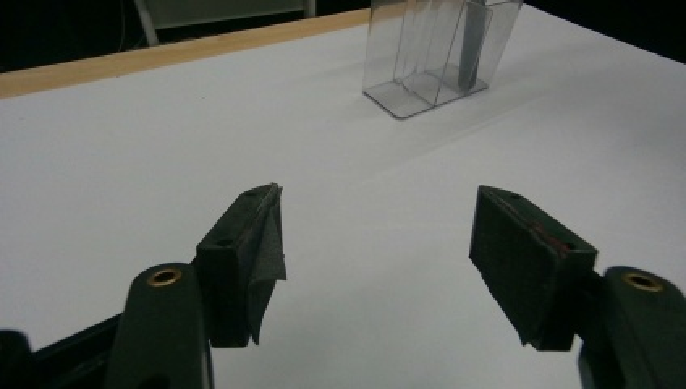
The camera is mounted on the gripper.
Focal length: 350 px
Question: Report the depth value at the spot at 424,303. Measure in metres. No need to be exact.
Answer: Its depth is about 0.19 metres.

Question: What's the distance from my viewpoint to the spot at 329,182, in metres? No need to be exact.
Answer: About 0.25 metres from the camera.

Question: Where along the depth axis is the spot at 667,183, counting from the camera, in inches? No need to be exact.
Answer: I'd say 11 inches.

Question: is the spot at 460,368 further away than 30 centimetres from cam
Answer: nope

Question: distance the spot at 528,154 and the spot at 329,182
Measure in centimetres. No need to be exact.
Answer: About 17 centimetres.

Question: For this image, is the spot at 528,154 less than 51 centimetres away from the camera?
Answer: yep

